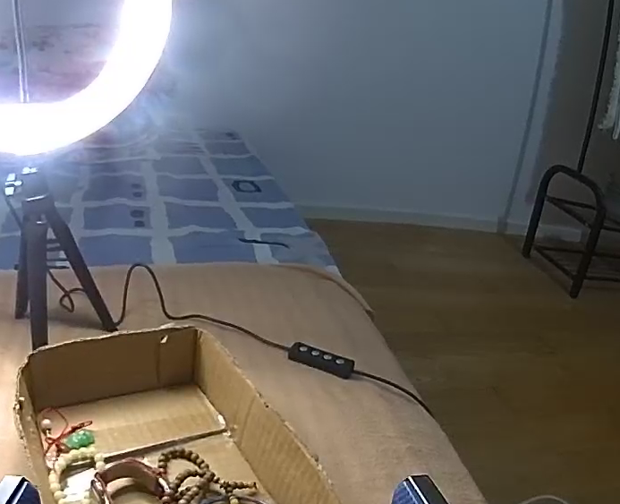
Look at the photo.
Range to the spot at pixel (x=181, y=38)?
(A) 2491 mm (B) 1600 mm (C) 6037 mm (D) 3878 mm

(B) 1600 mm

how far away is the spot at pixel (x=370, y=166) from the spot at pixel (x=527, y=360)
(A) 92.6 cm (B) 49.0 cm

(A) 92.6 cm

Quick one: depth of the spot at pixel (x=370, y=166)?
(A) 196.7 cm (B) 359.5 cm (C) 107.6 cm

(A) 196.7 cm

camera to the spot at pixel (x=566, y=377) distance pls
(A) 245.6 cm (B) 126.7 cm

(B) 126.7 cm

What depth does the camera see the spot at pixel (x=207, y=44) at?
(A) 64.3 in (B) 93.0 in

(A) 64.3 in

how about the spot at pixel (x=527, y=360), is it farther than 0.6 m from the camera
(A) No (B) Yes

(B) Yes

